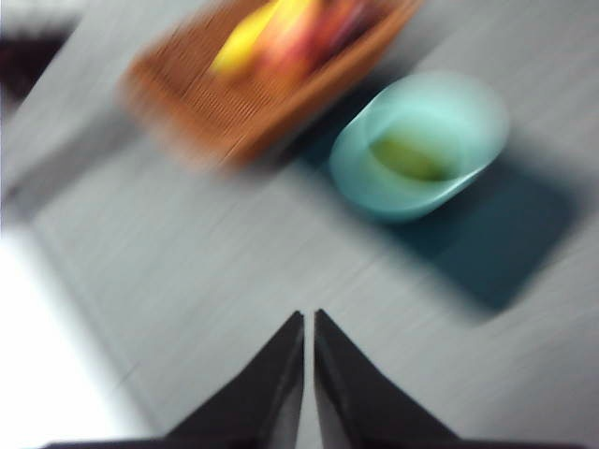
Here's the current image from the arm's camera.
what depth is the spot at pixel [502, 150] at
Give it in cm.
43.6 centimeters.
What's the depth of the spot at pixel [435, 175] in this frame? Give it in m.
0.363 meters.
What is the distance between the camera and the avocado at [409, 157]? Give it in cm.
36.7 centimeters.
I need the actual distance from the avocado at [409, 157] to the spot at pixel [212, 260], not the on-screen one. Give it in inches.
8.1 inches.
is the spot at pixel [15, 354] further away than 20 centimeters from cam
Yes.
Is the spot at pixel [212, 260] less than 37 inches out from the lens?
Yes.
